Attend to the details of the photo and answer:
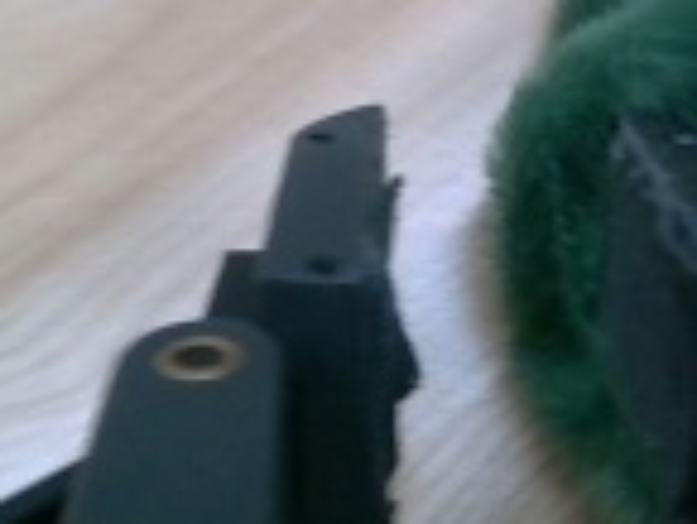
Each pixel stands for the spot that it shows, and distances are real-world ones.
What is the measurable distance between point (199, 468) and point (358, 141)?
0.043 m

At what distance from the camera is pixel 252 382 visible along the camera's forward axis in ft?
0.230

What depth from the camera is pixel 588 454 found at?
0.366 feet

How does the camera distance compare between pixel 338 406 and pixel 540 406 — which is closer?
pixel 338 406

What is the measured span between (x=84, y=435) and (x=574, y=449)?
0.055 m

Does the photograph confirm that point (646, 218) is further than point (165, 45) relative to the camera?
No

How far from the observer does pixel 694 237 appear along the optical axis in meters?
0.078

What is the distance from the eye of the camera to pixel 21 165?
0.132m

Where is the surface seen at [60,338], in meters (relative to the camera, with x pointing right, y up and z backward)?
(-0.034, -0.009, -0.125)

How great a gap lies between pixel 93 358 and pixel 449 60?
0.059 metres

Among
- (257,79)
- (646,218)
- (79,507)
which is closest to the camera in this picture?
(79,507)

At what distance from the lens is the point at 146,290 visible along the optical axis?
0.415ft

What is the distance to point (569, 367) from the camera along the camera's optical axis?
107 mm

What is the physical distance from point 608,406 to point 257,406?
0.162 feet

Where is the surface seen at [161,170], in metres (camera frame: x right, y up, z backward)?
(-0.023, 0.012, -0.132)

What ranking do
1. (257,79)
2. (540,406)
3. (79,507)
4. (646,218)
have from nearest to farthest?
1. (79,507)
2. (646,218)
3. (540,406)
4. (257,79)

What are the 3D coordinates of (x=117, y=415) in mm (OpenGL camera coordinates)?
(-14, -10, -67)

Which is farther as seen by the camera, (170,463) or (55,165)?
(55,165)

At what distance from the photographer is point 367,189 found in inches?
3.53

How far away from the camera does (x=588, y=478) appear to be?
4.52 inches

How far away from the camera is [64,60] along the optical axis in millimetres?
138

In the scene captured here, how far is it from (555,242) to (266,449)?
0.047m
